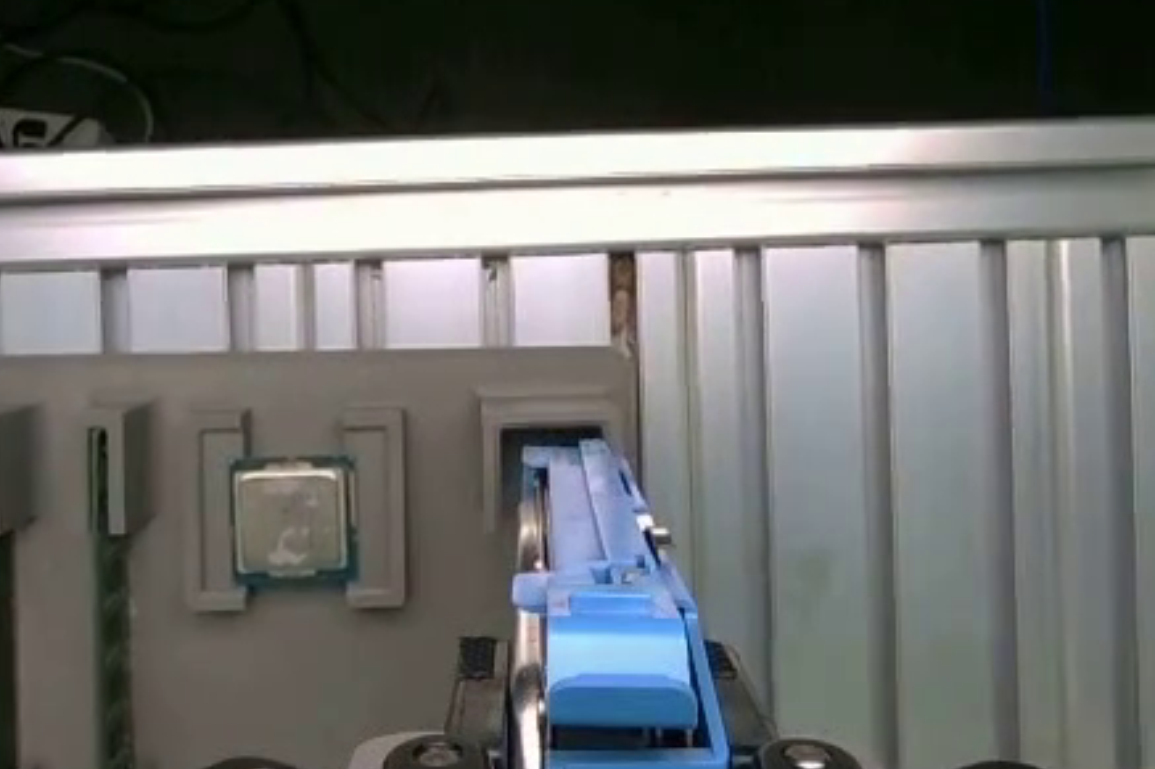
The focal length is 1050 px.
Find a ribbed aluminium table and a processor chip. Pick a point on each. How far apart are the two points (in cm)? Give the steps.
Ribbed aluminium table: pixel (1005, 500), depth ~ 33.6 cm
Processor chip: pixel (294, 521), depth ~ 30.7 cm
Difference in the image plane ~ 22.3 cm
Depth difference = 33.6 - 30.7 = 2.9 cm
Straight-line distance = sqrt(difference in the image plane**2 + depth difference**2) = sqrt(22.3**2 + 2.9**2) = 22.5 cm
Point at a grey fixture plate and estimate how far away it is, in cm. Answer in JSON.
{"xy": [162, 685], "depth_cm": 31.7}
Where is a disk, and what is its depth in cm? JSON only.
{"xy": [596, 669], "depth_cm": 12.3}
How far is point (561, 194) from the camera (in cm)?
33.2
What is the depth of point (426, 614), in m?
0.319
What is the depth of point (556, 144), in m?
0.331
